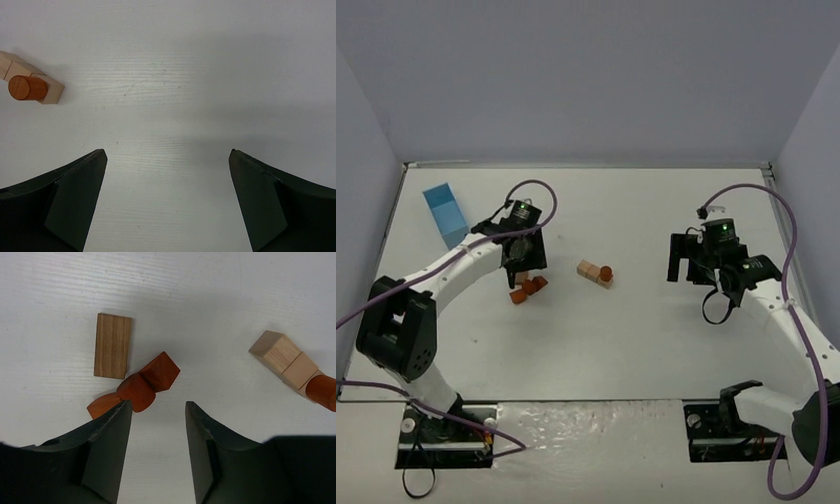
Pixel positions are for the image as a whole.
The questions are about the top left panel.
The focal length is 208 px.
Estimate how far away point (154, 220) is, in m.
0.302
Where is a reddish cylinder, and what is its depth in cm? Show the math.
Location: (28, 87)
Edge pixels: (28, 76), (28, 99)
Size in the image = 99 - 76 = 23 px
Real size ≈ 2.7 cm
Depth = focal length × real size / size in the image = 208 × 2.7 / 23 = 24.4 cm
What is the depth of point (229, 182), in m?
0.282
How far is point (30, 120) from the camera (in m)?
0.304
